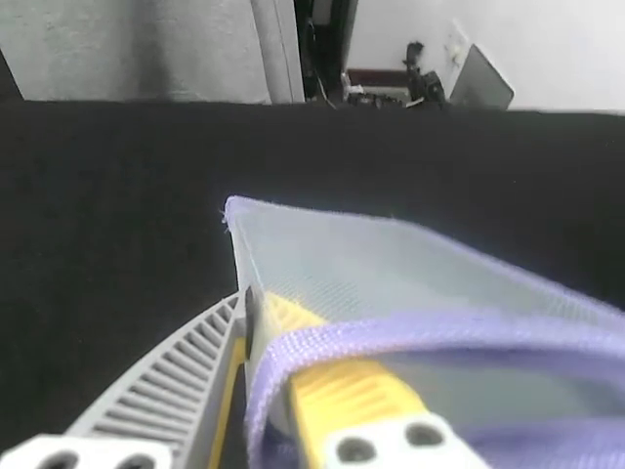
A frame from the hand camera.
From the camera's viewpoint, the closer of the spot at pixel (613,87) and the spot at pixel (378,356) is the spot at pixel (378,356).
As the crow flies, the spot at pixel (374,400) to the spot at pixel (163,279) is 0.210 meters.
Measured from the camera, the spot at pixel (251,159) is 0.351 meters away.
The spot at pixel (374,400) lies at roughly 0.088 meters from the camera.
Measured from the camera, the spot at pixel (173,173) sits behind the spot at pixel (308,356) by 0.231 meters.
